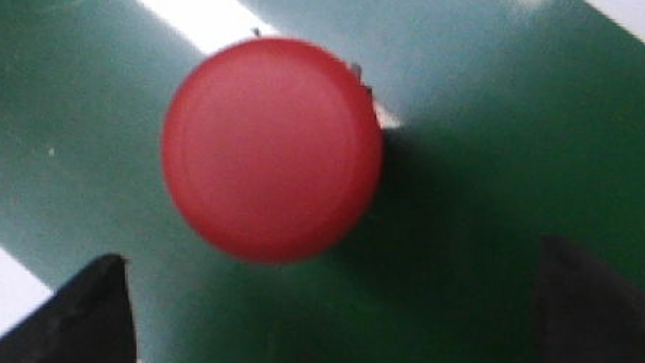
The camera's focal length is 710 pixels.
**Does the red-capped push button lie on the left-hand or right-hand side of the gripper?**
Left.

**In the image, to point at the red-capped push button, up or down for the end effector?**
Up.

